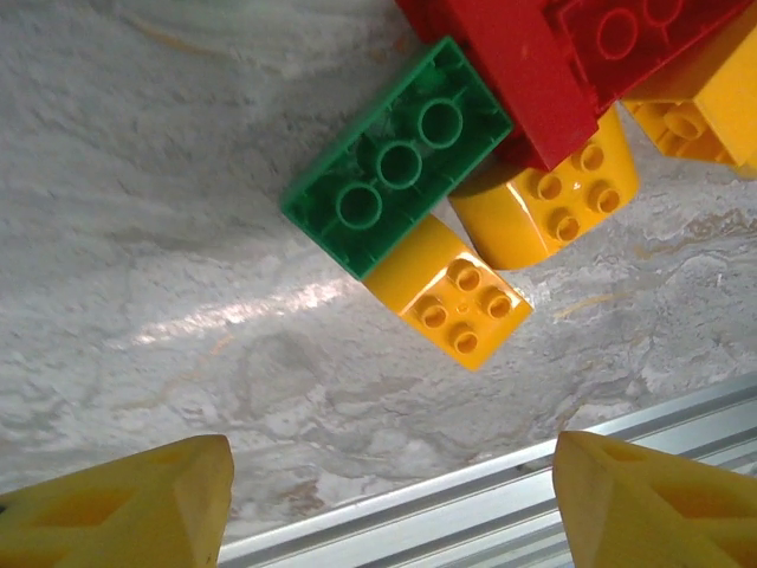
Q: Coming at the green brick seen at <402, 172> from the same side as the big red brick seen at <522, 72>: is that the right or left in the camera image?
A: right
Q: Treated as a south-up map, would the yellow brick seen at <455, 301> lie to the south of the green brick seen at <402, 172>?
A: no
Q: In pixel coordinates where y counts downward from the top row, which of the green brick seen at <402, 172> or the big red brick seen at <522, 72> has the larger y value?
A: the green brick
